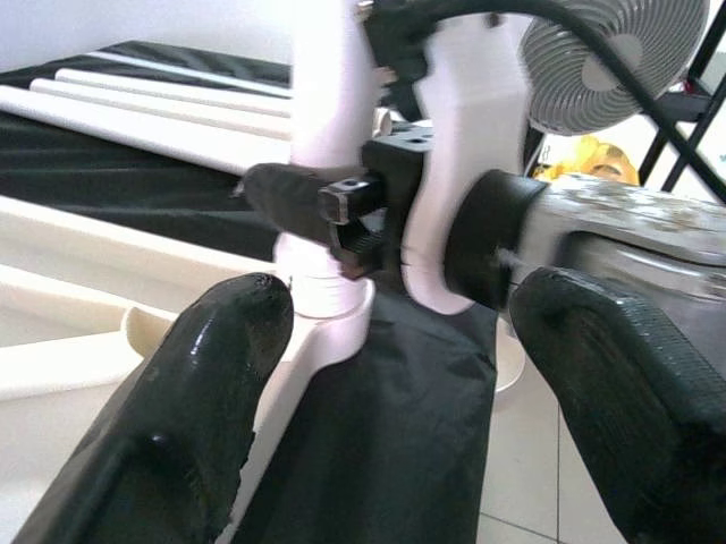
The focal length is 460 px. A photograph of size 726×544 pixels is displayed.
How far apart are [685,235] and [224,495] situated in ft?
0.396

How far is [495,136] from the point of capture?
150 mm

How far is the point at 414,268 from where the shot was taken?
0.160 m

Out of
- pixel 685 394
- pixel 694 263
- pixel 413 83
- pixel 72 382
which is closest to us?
pixel 685 394

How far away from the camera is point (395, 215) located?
6.34 inches

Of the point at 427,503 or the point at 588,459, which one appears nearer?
the point at 588,459

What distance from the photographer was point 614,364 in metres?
0.069

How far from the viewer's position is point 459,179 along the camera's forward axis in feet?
0.484

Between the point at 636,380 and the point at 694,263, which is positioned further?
the point at 694,263

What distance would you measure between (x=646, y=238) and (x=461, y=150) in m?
0.058

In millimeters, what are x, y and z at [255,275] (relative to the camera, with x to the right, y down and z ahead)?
(-23, 1, 96)

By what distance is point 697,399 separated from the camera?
0.058m

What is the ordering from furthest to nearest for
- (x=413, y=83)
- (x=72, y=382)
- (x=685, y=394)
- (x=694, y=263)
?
(x=72, y=382) → (x=413, y=83) → (x=694, y=263) → (x=685, y=394)

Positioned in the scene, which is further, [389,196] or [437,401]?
[437,401]

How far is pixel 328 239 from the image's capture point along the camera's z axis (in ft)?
0.578

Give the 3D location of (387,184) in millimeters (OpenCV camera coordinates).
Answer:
(7, -31, 161)

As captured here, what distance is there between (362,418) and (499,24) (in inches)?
8.12

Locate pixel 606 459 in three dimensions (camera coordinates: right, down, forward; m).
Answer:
(0.037, 0.029, 0.072)

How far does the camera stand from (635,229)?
0.120 metres

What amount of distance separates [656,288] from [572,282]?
0.157ft

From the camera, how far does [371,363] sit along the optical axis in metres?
0.297

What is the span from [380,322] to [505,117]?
0.645ft

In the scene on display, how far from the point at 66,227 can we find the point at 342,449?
259 millimetres
